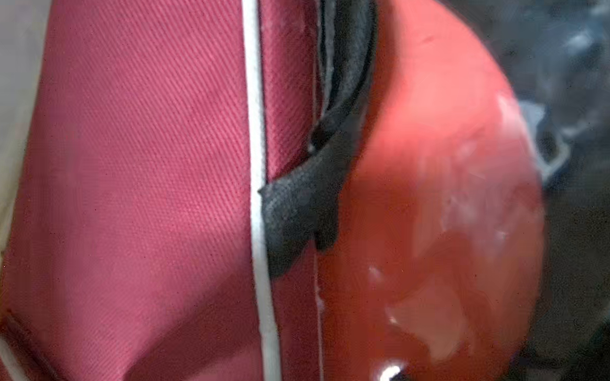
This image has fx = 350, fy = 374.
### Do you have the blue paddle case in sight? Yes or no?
no

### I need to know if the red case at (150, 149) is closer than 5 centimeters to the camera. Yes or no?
no

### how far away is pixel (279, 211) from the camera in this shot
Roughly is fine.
8 centimeters

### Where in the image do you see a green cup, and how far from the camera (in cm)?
no green cup in this image

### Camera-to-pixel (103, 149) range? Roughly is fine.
9 centimeters

